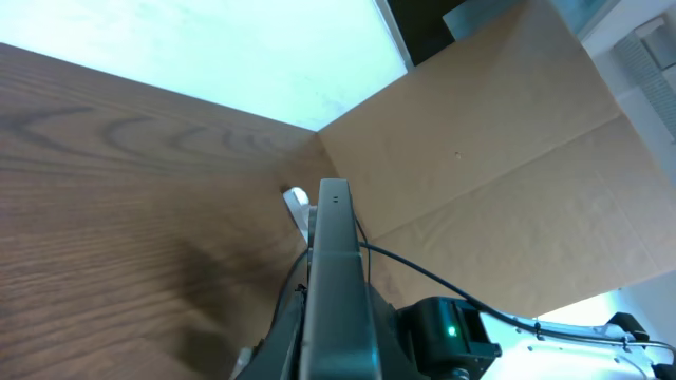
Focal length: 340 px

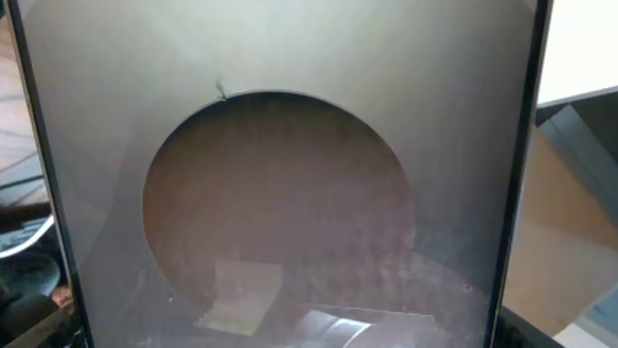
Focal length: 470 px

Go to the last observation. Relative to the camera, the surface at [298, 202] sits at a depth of 0.079 m.
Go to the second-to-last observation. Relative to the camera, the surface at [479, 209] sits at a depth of 1.011 m.
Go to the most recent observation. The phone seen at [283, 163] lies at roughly 0.077 m from the camera.
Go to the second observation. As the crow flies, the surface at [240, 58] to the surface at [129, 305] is 0.050 m.
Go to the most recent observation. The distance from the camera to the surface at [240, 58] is 0.070 m.
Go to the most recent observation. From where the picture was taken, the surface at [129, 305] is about 0.086 m away.
